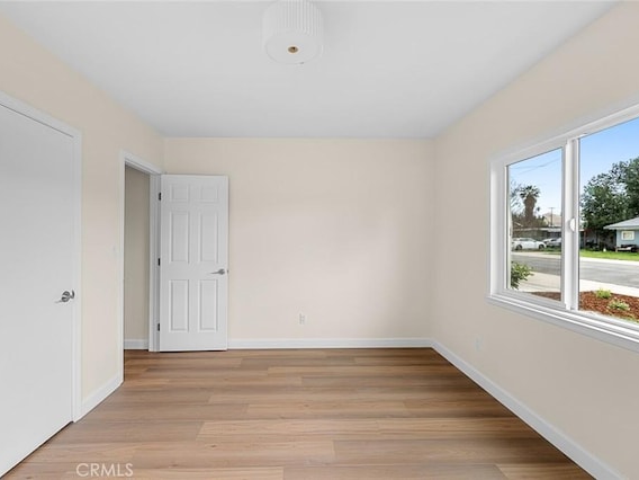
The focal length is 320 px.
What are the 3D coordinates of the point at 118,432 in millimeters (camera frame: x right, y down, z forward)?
(-1408, 1342, 2193)

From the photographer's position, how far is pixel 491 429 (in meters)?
2.33

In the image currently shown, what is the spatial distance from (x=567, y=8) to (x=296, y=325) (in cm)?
355

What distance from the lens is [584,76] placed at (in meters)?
1.97

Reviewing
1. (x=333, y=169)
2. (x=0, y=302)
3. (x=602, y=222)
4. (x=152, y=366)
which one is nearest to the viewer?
(x=0, y=302)

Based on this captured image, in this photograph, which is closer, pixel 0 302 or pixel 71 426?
pixel 0 302

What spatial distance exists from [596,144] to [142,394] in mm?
3817

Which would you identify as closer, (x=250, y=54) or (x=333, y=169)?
(x=250, y=54)

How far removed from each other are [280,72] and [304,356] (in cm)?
289

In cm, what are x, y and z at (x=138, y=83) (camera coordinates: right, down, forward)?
(-144, -124, 250)

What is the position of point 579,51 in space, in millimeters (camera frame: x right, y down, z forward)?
(1530, -1112, 1987)

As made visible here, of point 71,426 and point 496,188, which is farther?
point 496,188

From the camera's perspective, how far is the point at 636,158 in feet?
6.05

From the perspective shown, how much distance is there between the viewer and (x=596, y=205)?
207 cm

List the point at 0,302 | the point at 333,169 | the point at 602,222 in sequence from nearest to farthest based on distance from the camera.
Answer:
the point at 0,302 → the point at 602,222 → the point at 333,169

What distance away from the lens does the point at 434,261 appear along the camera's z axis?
4.08 m

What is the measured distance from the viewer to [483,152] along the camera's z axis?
9.95 ft

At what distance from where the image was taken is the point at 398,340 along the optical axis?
406 cm

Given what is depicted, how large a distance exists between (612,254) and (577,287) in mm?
332

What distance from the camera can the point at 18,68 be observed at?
1820 mm

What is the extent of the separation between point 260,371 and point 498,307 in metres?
2.29

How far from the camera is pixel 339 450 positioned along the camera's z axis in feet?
6.80

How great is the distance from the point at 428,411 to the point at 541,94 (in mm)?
2433
